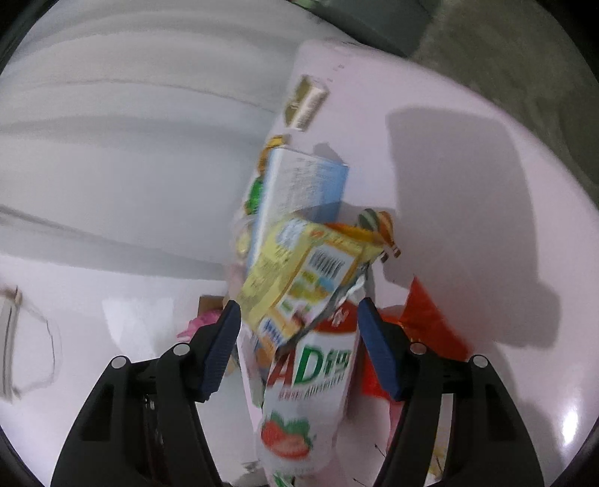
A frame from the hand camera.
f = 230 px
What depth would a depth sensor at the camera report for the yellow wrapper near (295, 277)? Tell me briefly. About 5.9 in.
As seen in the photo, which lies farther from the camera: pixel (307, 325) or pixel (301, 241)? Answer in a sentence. I think pixel (301, 241).
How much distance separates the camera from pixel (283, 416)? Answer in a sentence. That's 4.8 in.
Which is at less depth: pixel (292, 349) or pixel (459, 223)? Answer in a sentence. That would be pixel (459, 223).
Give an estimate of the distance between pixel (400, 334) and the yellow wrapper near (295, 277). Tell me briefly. Around 3.2 in.
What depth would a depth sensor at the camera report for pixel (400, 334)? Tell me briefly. 3.4 in, roughly.
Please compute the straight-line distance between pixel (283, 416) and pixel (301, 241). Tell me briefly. Close to 4.8 in.
